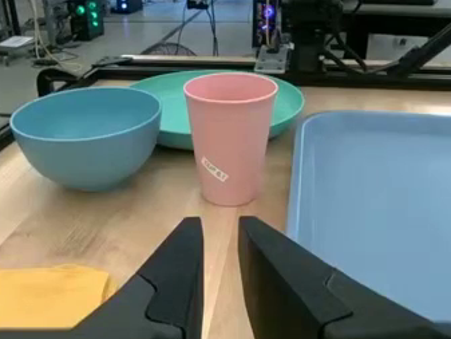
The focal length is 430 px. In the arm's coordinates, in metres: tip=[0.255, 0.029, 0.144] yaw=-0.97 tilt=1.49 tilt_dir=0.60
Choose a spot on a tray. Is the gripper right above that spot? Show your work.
Tray: pixel (440, 204)
Going straight down, the gripper lands: below the picture
Error right in the picture: about 0.232 m
Error up in the picture: about 0.254 m
Picture right, in the arm's axes = (cos(yaw), sin(yaw)) = (cos(-0.97), sin(-0.97)) = (0.565, -0.825)
Picture up, in the arm's axes = (-sin(yaw), cos(yaw)) = (0.825, 0.565)
Move = error right * picture right + error up * picture up = 0.232 * (0.565, -0.825) + 0.254 * (0.825, 0.565) = (0.341, -0.048) m
New position = tip + move = (0.255, 0.029) + (0.341, -0.048) = (0.596, -0.019) m
Distance to move = sqrt(0.341^2 + (-0.048)^2) = 0.344 m
Lined up (within 0.02 m)? 0.344 >= 0.02, so no
